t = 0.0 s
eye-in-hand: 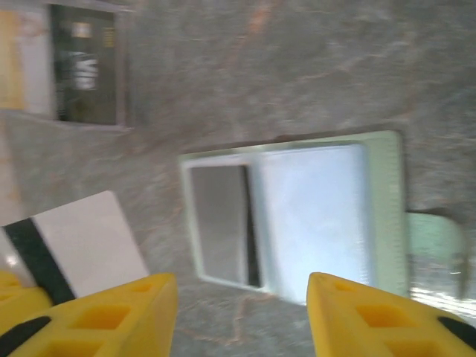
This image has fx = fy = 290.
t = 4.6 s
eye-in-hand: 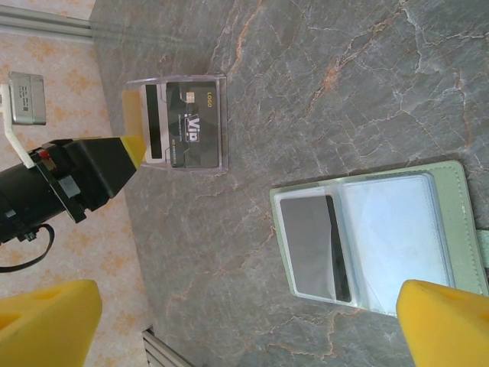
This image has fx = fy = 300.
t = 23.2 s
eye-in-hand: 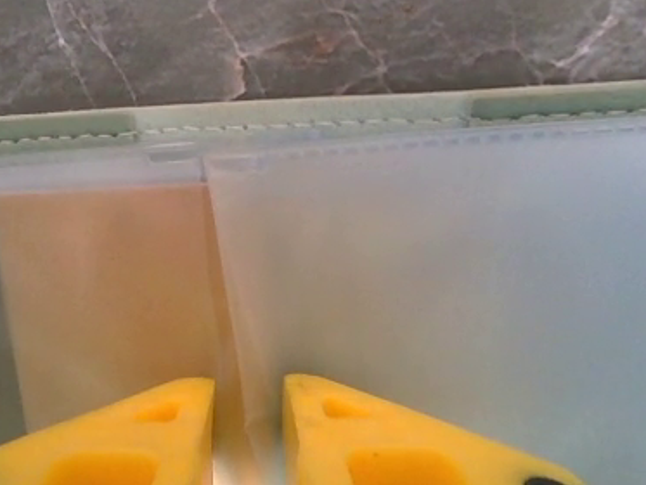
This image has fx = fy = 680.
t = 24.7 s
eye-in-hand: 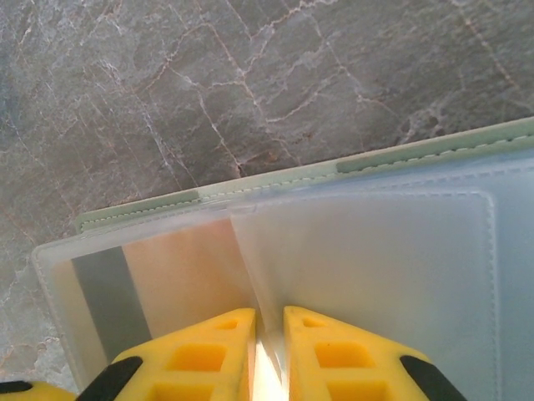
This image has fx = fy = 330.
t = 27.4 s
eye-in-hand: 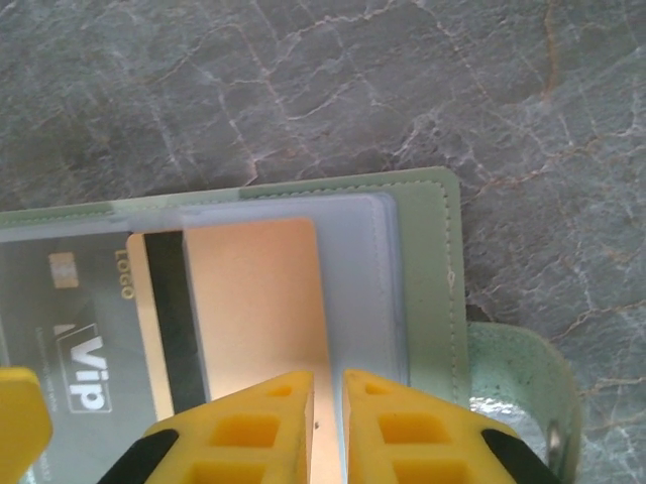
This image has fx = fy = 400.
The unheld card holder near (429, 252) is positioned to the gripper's right.
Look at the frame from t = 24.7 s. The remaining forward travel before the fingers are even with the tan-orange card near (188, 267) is 0.9 centimetres.
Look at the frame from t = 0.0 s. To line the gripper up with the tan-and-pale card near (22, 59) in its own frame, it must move 5.3 centimetres up.
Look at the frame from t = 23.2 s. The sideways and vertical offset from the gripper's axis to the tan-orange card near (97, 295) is 2.1 centimetres to the left and 1.4 centimetres up.
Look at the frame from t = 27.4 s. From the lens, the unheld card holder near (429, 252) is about 10.0 centimetres away.
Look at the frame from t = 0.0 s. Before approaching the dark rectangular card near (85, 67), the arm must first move 13.4 centimetres to the left and 4.8 centimetres up.
